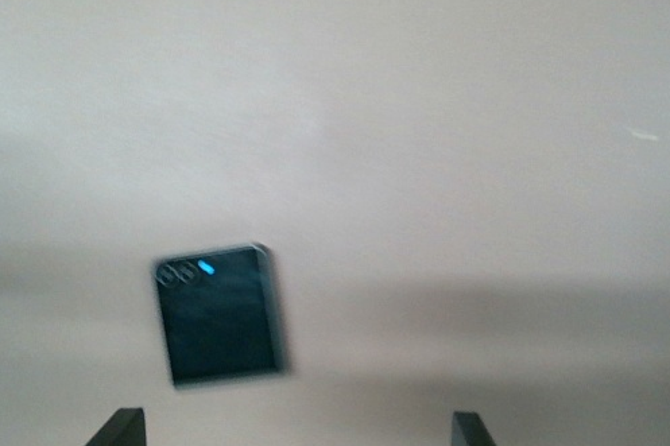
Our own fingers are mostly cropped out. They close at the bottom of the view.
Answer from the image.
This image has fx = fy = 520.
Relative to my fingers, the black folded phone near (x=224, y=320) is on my left.
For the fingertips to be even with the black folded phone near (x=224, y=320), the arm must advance 17.2 cm.
